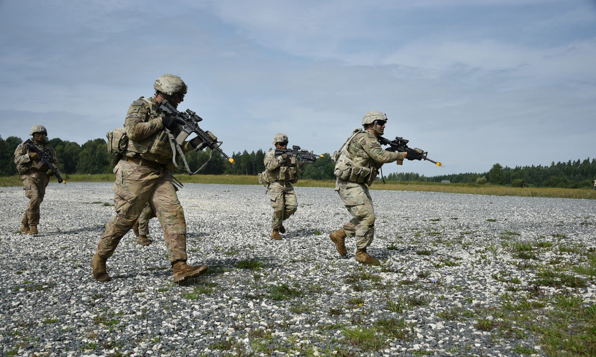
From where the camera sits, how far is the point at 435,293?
6297 mm

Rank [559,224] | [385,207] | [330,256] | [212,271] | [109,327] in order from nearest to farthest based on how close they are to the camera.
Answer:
[109,327] → [212,271] → [330,256] → [559,224] → [385,207]

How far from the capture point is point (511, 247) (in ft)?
33.1

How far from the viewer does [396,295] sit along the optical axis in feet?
20.3

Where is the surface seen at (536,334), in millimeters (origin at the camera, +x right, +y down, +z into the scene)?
(2859, 1875, 4551)

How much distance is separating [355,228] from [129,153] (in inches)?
198

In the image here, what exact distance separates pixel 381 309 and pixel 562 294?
2934 mm

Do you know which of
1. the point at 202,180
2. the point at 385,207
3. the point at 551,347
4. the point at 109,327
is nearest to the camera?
the point at 551,347

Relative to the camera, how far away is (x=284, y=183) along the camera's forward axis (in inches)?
473

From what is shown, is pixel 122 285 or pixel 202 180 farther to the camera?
pixel 202 180

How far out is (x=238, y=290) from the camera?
6.52 meters

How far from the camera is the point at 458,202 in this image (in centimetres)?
2838

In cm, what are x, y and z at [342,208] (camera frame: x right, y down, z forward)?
(265, 184, 2288)

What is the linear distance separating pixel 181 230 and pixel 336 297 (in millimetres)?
2871

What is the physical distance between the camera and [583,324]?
15.5 feet

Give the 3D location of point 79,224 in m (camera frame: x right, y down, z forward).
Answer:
(-8.61, 1.81, 14.94)

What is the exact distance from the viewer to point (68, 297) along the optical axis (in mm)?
6145

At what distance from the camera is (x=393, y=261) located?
868 centimetres

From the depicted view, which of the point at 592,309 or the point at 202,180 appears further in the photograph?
the point at 202,180

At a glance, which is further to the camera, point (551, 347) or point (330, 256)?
point (330, 256)

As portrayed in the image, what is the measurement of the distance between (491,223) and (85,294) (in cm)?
1496

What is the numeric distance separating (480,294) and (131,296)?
5.76 meters

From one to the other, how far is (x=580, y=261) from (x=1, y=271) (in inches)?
483
